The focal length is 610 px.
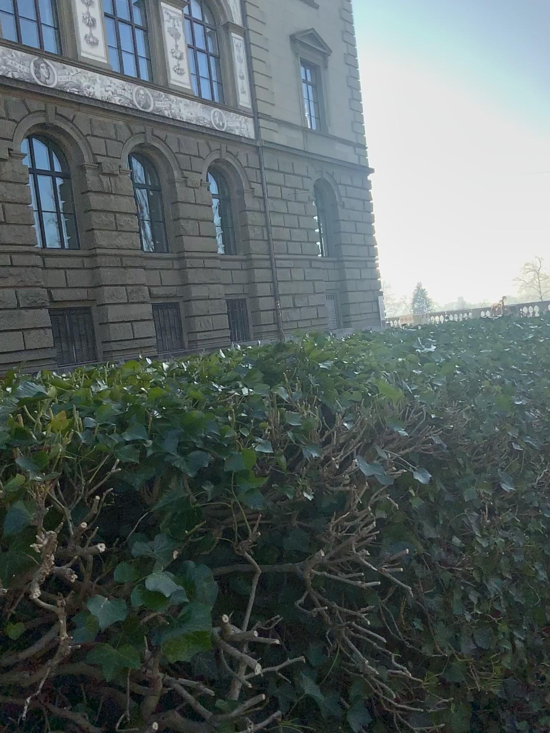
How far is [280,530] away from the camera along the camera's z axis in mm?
1422

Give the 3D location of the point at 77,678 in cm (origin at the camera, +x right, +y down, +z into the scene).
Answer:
(-33, 53, 101)

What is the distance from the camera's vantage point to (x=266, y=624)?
1393mm

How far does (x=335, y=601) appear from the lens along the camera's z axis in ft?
4.60

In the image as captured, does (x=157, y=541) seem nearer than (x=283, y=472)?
Yes

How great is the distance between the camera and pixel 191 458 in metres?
1.02

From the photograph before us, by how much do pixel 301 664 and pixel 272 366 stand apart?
2.23ft

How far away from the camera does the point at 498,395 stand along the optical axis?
2.09 metres

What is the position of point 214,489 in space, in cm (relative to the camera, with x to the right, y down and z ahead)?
(-10, 23, 107)

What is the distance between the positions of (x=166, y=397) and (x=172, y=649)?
45cm

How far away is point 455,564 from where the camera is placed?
1.67 m

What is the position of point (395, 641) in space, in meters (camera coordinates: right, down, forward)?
(0.30, 0.71, 1.52)

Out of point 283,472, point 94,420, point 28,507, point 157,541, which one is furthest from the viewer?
point 283,472

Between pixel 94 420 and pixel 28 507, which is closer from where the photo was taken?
pixel 28 507

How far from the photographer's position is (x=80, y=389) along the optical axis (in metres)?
1.10

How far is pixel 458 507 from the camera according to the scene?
67.6 inches

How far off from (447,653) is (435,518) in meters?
0.34

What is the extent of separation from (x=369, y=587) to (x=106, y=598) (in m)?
0.69

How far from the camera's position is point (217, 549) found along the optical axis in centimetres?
126

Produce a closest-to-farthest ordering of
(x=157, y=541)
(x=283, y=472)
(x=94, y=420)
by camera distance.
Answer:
(x=157, y=541), (x=94, y=420), (x=283, y=472)

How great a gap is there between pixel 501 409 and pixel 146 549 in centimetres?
150

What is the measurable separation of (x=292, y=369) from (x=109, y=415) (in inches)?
24.2
